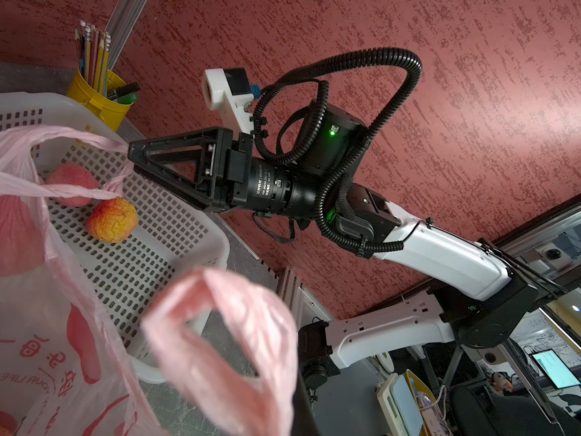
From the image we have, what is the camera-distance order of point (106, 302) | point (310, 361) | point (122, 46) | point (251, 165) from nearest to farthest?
point (251, 165) → point (106, 302) → point (310, 361) → point (122, 46)

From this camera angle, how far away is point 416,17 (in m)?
0.511

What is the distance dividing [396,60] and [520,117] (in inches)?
22.44

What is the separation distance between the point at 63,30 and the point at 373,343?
821 millimetres

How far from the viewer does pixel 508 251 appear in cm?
65.4

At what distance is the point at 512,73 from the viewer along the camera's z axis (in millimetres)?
531

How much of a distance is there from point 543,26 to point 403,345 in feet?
2.047

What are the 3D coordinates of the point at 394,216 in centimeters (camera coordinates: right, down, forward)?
(11.6, -0.2, 28.3)

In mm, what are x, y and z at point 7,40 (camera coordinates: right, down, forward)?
(-508, -298, 409)

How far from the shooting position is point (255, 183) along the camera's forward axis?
23.3 cm

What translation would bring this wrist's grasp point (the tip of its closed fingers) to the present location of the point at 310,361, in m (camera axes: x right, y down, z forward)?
(0.040, 0.190, 0.348)

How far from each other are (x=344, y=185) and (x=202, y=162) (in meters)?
0.141

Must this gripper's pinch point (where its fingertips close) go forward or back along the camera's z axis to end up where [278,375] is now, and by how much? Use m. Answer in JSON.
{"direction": "back", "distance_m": 0.019}

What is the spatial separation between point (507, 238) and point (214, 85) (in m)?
0.781

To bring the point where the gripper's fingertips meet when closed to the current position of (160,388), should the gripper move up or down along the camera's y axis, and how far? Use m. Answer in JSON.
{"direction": "down", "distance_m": 0.176}

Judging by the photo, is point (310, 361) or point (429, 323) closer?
point (429, 323)

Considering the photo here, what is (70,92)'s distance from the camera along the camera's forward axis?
1.311ft

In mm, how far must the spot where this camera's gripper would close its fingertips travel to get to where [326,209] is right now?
182

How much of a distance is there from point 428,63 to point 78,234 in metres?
0.724

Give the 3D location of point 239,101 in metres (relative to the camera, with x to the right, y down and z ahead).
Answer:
(-0.054, -0.114, 0.254)

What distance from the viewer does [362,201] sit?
0.903 feet

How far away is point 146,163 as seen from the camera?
20.8cm

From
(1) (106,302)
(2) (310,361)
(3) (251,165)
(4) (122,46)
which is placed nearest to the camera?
(3) (251,165)

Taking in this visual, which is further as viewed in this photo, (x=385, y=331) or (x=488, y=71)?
(x=488, y=71)

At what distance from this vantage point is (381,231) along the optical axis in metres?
0.275

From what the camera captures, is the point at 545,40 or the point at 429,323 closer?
the point at 429,323

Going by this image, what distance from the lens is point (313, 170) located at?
0.249 m
